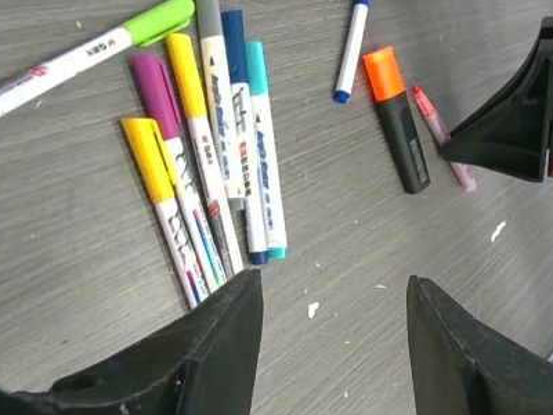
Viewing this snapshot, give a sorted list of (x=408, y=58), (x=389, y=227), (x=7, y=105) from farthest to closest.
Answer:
(x=408, y=58) → (x=389, y=227) → (x=7, y=105)

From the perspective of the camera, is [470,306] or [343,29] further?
[470,306]

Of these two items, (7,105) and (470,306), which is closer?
(7,105)

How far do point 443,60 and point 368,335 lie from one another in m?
0.238

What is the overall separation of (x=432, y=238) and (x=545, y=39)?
164 millimetres

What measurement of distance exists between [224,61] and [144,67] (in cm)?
4.6

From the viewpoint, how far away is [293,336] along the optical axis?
1.052ft

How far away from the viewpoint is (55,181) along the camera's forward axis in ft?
0.811

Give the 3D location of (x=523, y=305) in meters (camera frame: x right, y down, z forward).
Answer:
(0.239, 0.094, 0.498)

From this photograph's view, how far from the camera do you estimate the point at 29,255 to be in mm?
238

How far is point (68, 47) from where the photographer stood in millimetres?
255

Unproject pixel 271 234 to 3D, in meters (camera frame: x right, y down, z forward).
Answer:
(-0.002, 0.015, 0.306)

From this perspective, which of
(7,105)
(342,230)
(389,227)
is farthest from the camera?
(389,227)

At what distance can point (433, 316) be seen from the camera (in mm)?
105

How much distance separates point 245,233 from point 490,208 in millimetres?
268

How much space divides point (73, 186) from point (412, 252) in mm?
245

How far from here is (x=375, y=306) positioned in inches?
14.45

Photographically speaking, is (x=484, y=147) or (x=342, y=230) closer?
(x=342, y=230)

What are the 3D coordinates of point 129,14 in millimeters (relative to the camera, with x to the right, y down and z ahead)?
(-71, -94, 275)

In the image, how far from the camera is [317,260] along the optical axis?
0.337 meters

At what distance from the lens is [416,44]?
1.378 feet

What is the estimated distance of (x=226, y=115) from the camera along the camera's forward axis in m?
0.292

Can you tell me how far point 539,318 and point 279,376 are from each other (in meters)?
0.335
